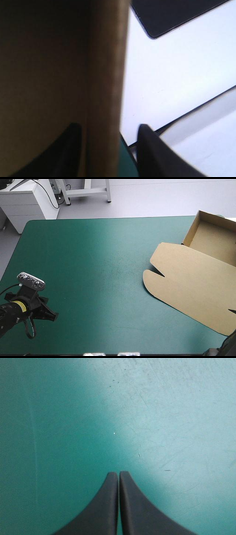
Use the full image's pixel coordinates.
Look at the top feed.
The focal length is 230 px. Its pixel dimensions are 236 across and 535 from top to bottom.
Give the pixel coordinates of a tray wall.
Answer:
(104,71)

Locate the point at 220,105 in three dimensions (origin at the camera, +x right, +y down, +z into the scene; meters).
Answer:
(0.179, 0.030, 0.418)

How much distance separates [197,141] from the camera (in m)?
0.400

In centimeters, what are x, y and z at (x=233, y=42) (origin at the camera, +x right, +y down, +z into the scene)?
(21.8, -8.8, 44.8)

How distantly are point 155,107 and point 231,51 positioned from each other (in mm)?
183

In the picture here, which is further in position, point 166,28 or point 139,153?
point 166,28

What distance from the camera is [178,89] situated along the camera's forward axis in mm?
416

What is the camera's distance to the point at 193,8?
45.1 centimetres

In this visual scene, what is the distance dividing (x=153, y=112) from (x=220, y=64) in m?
0.157

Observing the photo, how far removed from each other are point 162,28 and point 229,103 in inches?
7.11

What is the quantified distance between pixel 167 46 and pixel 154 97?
99 millimetres

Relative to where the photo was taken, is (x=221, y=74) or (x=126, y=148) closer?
(x=126, y=148)

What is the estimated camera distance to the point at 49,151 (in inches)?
3.49

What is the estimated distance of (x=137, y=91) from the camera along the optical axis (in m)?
0.410

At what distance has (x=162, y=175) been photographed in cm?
7.7

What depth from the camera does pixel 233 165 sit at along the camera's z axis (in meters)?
0.400

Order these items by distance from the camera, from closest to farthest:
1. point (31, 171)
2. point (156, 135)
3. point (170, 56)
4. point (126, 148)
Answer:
point (31, 171)
point (156, 135)
point (126, 148)
point (170, 56)

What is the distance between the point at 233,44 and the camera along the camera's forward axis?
1.466 feet
